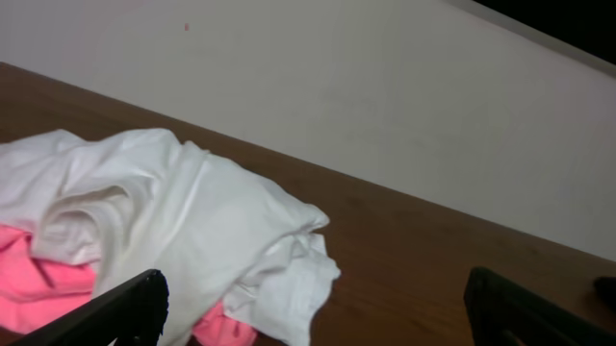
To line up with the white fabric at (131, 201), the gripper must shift left.
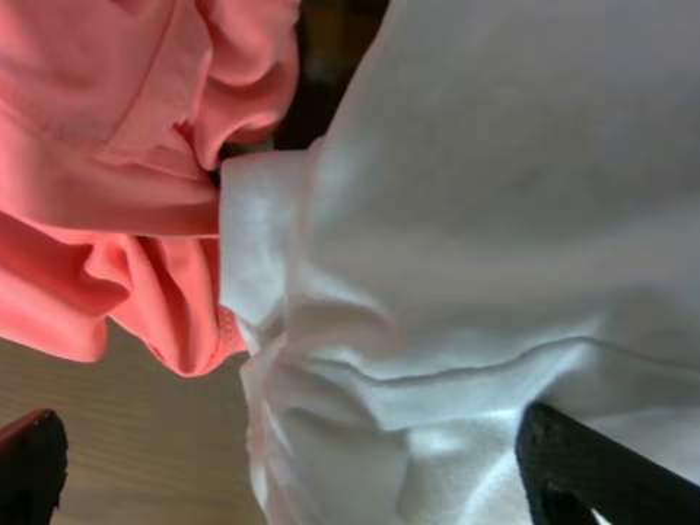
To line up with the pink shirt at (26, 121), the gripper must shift left.
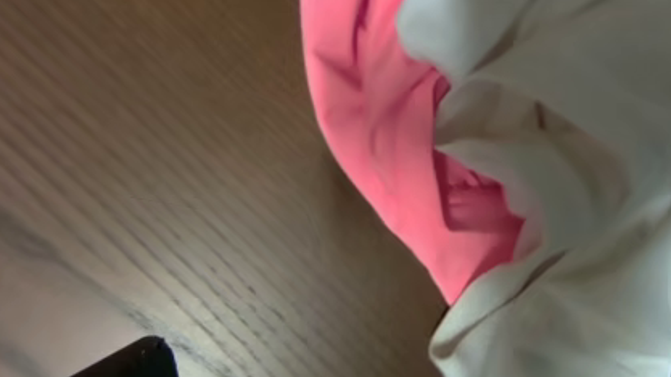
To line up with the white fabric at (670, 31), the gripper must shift right.
